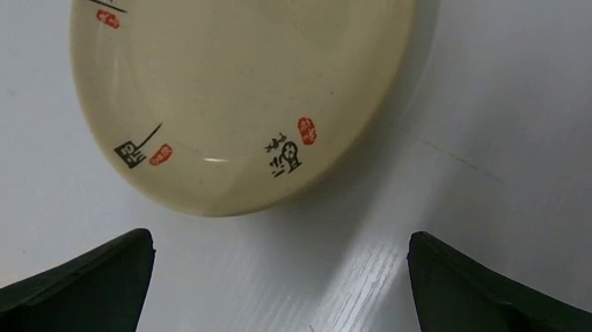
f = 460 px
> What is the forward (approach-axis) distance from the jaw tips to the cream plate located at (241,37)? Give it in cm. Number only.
8.2
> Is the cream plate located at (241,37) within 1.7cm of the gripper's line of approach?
No
